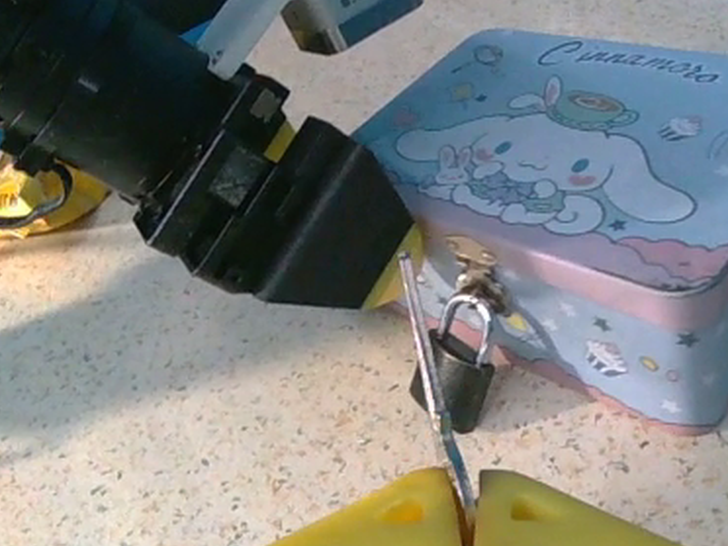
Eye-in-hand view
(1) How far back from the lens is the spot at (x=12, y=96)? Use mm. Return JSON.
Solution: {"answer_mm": 231}
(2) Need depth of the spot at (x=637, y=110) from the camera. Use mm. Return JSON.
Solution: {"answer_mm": 279}
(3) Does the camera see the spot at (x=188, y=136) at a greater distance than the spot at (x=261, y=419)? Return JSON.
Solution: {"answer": false}
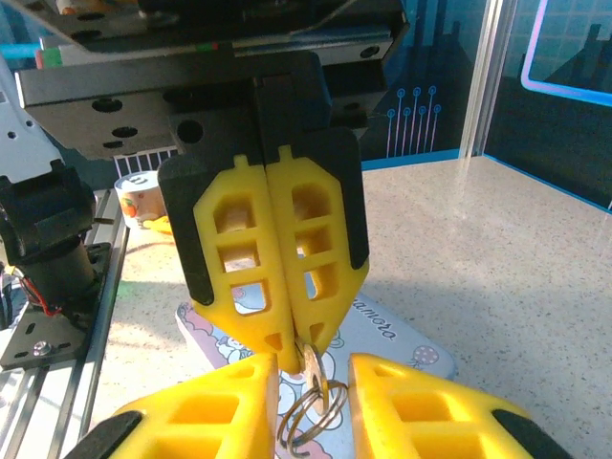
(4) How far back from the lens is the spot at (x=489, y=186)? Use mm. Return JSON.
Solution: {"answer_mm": 664}
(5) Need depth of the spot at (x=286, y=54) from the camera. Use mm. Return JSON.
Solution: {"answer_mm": 94}
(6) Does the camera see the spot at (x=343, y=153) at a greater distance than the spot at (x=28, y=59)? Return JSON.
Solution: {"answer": false}
